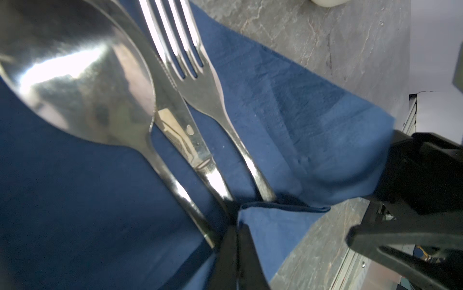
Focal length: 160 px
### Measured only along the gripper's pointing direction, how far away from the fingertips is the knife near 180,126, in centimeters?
roughly 1.2 centimeters

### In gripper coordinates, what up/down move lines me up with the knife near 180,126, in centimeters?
up: 5.9 centimeters

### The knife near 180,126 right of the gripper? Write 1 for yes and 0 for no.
0

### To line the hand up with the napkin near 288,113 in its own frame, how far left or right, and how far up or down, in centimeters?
right: 3.9 centimeters, up: 5.4 centimeters

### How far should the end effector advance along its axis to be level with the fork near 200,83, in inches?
roughly 1.0 inches

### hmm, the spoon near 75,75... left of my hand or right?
left

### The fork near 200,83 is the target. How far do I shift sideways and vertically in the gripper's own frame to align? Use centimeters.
left: 1.6 centimeters, up: 7.6 centimeters

